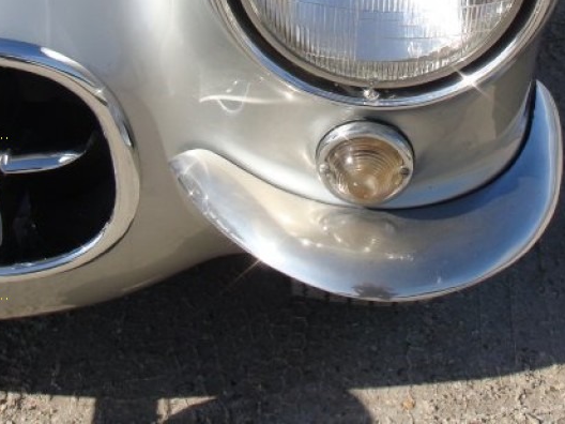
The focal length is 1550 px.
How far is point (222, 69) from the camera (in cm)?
95.2
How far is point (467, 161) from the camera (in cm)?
99.4
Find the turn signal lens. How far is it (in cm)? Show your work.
Pixel: (365, 162)
Opposite edges: (318, 157), (412, 167)
Apparent span = √((412 - 318)² + (167 - 157)²) = 95 px
Real span ≈ 5.9 cm
Depth = focal length · real span / apparent span = 1550 · 5.9 / 95 = 96.3 cm
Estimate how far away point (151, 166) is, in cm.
98.1
